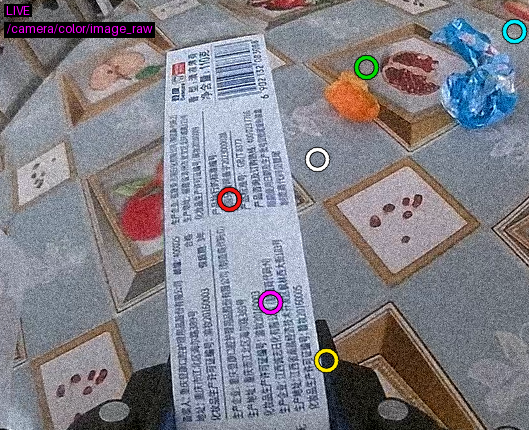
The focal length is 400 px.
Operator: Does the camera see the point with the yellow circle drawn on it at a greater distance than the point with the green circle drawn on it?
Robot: no
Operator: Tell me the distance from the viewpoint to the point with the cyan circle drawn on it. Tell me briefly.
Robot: Maybe 12.2 inches.
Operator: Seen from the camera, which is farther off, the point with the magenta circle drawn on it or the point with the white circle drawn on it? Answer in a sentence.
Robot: I think the point with the white circle drawn on it.
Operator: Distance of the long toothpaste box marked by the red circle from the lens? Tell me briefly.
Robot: 3.9 inches.
